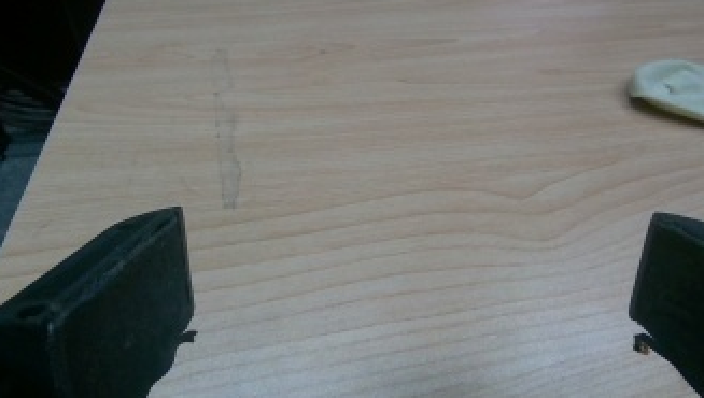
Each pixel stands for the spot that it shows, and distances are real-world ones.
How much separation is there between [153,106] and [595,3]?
368mm

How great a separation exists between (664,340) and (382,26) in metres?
0.305

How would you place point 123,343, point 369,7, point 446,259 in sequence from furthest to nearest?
point 369,7 → point 446,259 → point 123,343

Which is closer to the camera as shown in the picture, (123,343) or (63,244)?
(123,343)

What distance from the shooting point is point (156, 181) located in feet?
0.674

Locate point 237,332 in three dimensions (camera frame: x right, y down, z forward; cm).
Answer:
(-3.6, 4.2, 14.8)

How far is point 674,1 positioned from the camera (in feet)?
1.353

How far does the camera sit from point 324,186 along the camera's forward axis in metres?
0.204

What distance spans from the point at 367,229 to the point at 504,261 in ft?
0.176

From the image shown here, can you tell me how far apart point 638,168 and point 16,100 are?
1423 millimetres

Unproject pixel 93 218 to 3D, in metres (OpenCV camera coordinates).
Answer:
(-0.102, 0.008, 0.188)

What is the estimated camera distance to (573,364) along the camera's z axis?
14.0cm

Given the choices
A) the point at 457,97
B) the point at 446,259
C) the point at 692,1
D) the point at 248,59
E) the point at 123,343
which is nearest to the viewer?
the point at 123,343

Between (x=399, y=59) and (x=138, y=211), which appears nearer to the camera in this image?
(x=138, y=211)

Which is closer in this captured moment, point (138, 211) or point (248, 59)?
point (138, 211)

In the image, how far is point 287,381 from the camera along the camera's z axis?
13.6 cm

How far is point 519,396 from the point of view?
0.132m

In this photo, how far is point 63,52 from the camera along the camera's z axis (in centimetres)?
123.0

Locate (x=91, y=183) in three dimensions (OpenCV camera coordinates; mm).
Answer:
(-112, -6, 204)

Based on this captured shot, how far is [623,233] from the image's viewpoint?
0.601 ft

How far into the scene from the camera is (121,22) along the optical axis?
338 mm

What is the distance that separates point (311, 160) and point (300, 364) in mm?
104
